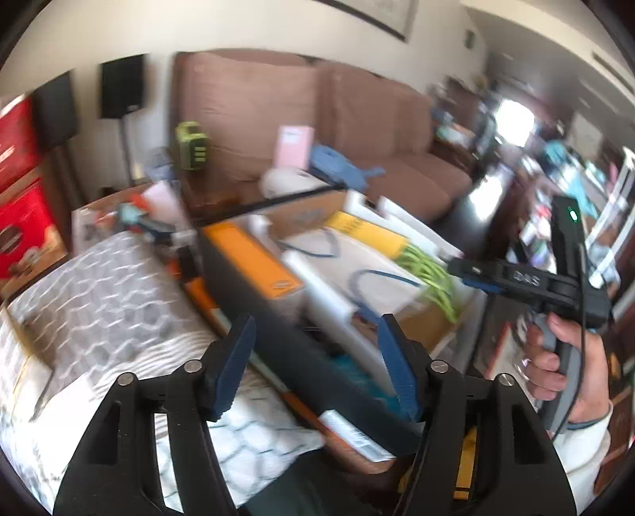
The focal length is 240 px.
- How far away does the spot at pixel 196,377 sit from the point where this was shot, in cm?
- 6.8 cm
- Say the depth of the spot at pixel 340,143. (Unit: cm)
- 112.9 cm
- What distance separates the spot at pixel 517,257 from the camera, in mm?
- 939 mm
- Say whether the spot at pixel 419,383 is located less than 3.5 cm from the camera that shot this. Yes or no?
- no
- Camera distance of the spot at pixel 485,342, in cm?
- 53.5 cm
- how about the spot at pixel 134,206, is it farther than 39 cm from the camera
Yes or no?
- yes
